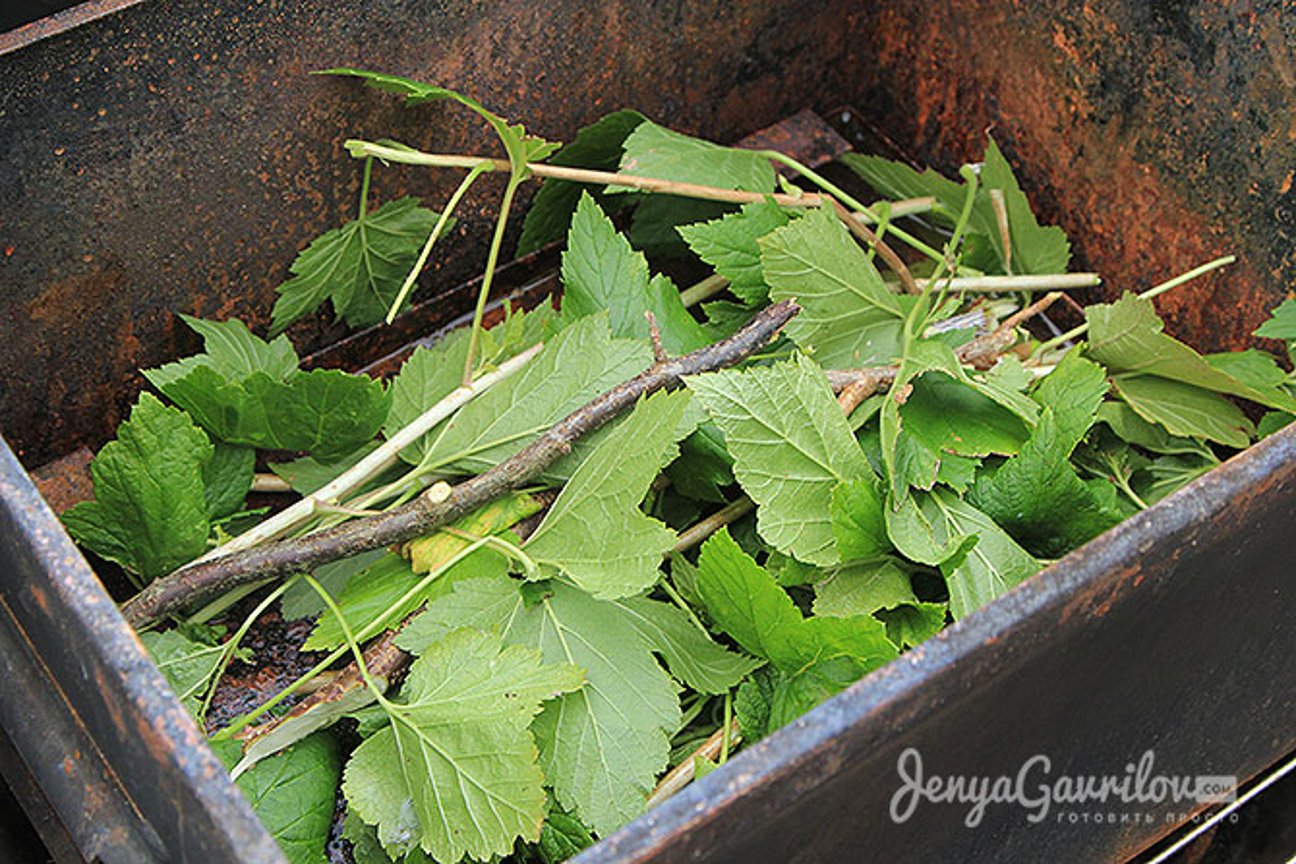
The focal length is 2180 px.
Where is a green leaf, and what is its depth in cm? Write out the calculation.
Position in the image: (587, 720)
Opposite edges: (488, 580), (652, 785)
Span in pixels = √((652 − 488)² + (785 − 580)²) = 263 px
True span ≈ 8.3 cm
Depth = focal length × true span / span in pixels = 2180 × 8.3 / 263 = 68.8 cm
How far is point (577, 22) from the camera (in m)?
0.888
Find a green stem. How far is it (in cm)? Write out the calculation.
Position in the image: (358, 638)
Opposite edges: (215, 739), (482, 540)
Span in pixels = √((482 − 215)² + (739 − 540)²) = 333 px
True span ≈ 11.0 cm
Depth = focal length × true span / span in pixels = 2180 × 11.0 / 333 = 72.0 cm
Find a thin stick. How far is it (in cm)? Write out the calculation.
Position in the image: (459, 497)
Opposite edges: (134, 625), (795, 312)
Span in pixels = √((795 − 134)² + (625 − 312)²) = 731 px
True span ≈ 25.0 cm
Depth = focal length × true span / span in pixels = 2180 × 25.0 / 731 = 74.6 cm
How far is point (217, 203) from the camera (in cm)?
83.3
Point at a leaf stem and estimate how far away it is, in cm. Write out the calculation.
Position in the image: (625, 180)
Opposite edges: (347, 145), (927, 209)
Span in pixels = √((927 − 347)² + (209 − 145)²) = 584 px
True span ≈ 22.4 cm
Depth = focal length × true span / span in pixels = 2180 × 22.4 / 584 = 83.6 cm
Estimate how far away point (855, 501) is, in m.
0.712
